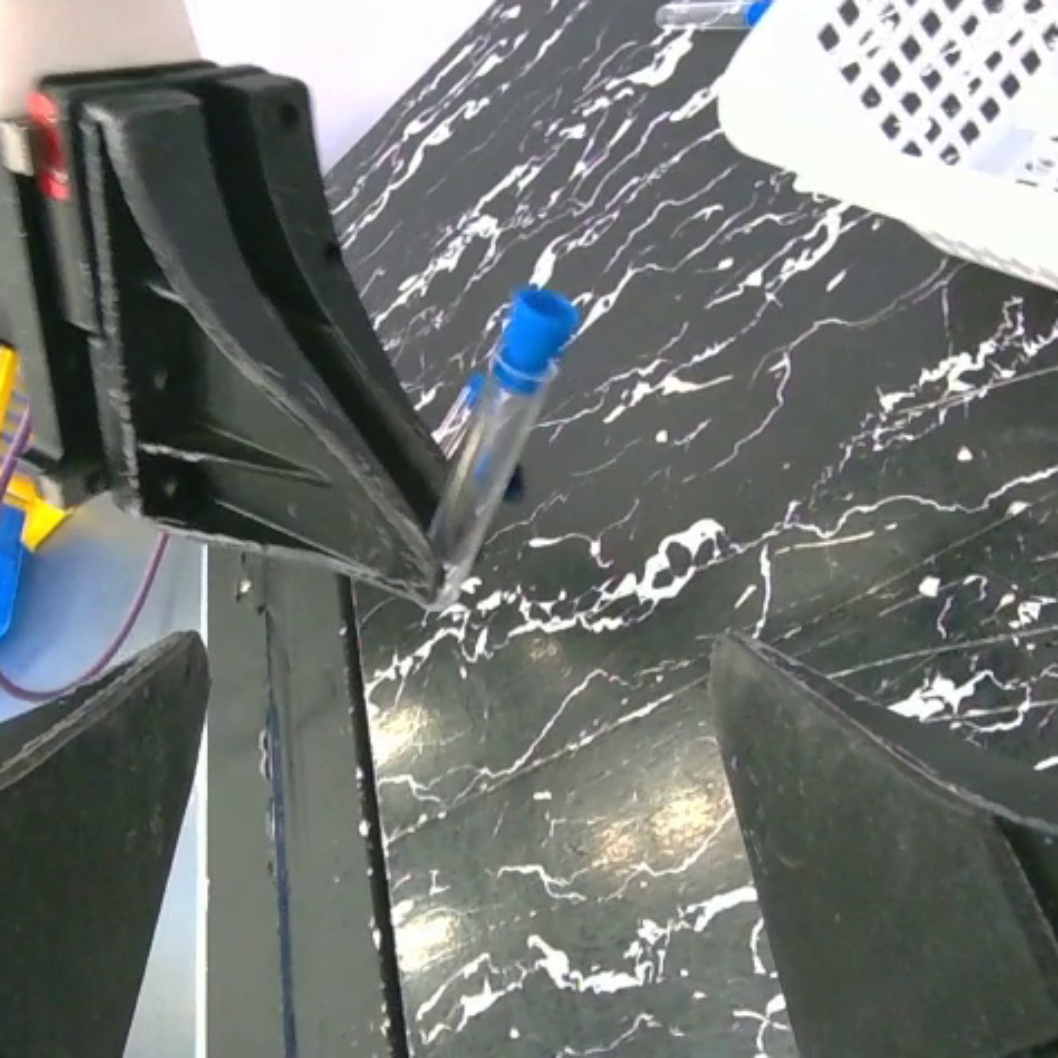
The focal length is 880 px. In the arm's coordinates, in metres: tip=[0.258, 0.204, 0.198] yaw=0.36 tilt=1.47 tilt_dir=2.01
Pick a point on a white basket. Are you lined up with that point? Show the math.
White basket: pixel (980, 114)
Going straight down, the gripper lands at: (850, 844)
Offset right in the picture: about 0.116 m
Offset up in the picture: about 0.235 m
Picture right, in the arm's axes = (cos(yaw), sin(yaw)) = (cos(0.36), sin(0.36)) = (0.936, 0.352)
Picture up, in the arm's axes = (-sin(yaw), cos(yaw)) = (-0.352, 0.936)
Move = offset right * picture right + offset up * picture up = 0.116 * (0.936, 0.352) + 0.235 * (-0.352, 0.936) = (0.026, 0.261) m
Target = tip + move = (0.258, 0.204) + (0.026, 0.261) = (0.284, 0.465) m
Length of the move = sqrt(0.026^2 + 0.261^2) = 0.262 m
Lined up (within 0.02 m)? 0.262 >= 0.02, so no
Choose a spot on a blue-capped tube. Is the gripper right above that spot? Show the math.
Blue-capped tube: pixel (543, 320)
Going straight down, the gripper lands at: (850, 844)
Offset right in the picture: about 0.026 m, ignoring height (the point only appears left of the landing spot because of the viewpoint)
Offset up in the picture: about 0.058 m
Picture right, in the arm's axes = (cos(yaw), sin(yaw)) = (cos(0.36), sin(0.36)) = (0.936, 0.352)
Picture up, in the arm's axes = (-sin(yaw), cos(yaw)) = (-0.352, 0.936)
Move = offset right * picture right + offset up * picture up = 0.026 * (0.936, 0.352) + 0.058 * (-0.352, 0.936) = (0.004, 0.063) m
Target = tip + move = (0.258, 0.204) + (0.004, 0.063) = (0.262, 0.267) m
Length of the move = sqrt(0.004^2 + 0.063^2) = 0.063 m
Lined up (within 0.02 m)? 0.063 >= 0.02, so no
